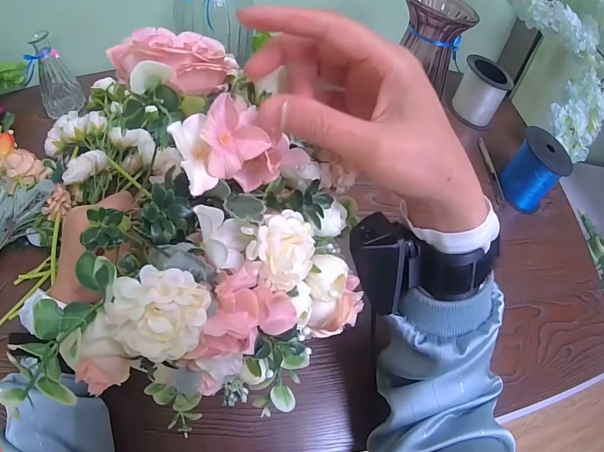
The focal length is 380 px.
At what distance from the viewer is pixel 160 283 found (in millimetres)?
145

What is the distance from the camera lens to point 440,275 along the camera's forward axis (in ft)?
0.732

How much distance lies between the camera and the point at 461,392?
0.250m

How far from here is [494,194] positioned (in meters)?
0.513

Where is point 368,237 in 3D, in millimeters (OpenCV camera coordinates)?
(40, 6, 225)

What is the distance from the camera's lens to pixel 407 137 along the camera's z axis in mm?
172

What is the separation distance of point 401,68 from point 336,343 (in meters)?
0.277

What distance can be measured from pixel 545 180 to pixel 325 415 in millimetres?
436

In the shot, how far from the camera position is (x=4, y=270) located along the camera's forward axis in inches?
13.38

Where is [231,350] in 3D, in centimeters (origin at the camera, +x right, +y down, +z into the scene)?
(-3.4, 6.2, 17.9)

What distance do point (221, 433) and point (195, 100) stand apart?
0.283 m

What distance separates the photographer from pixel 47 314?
0.145 metres

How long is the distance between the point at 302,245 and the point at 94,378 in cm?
12.2

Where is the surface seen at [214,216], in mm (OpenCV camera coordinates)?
(-43, -5, 183)

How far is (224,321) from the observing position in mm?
165

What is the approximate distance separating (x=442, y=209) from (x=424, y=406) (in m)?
0.155

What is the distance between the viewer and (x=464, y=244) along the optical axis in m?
0.206
